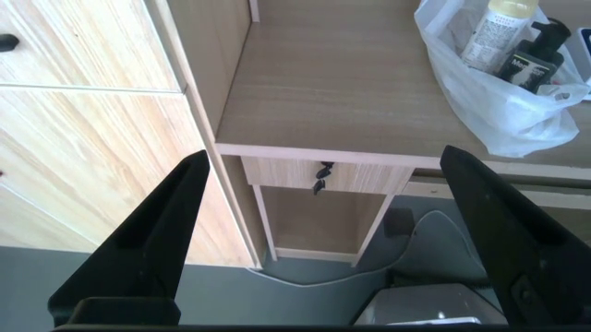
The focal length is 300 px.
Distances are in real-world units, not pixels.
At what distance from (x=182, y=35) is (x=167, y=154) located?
0.20 meters

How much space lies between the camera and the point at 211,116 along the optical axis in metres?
0.44

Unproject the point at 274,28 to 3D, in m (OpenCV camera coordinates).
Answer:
(-0.046, -0.302, 0.632)

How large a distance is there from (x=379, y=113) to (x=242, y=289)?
31.63 inches

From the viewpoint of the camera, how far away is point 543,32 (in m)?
0.41

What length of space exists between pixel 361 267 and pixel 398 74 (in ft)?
2.40

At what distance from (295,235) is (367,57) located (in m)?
0.62

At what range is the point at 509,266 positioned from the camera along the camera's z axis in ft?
0.29

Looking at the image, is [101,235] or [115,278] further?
[101,235]

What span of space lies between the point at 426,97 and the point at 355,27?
0.23 metres

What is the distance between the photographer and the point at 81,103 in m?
0.39

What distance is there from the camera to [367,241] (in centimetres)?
84.5

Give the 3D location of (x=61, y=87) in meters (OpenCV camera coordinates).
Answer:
(-0.287, -0.105, 0.367)

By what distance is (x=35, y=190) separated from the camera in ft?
2.03

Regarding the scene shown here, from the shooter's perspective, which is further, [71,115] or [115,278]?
[71,115]

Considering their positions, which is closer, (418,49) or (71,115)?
(71,115)

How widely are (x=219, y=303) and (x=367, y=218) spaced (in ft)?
1.92

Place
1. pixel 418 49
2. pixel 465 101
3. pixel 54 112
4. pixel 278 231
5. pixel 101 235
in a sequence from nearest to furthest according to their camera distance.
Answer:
pixel 54 112
pixel 465 101
pixel 418 49
pixel 101 235
pixel 278 231

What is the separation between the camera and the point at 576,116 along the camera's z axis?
0.50 metres

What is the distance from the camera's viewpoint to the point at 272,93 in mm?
522

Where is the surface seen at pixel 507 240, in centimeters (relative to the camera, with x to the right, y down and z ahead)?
(6.2, 2.0, 9.0)

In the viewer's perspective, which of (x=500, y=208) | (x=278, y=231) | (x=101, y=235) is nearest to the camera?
(x=500, y=208)

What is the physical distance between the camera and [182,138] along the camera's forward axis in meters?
0.44
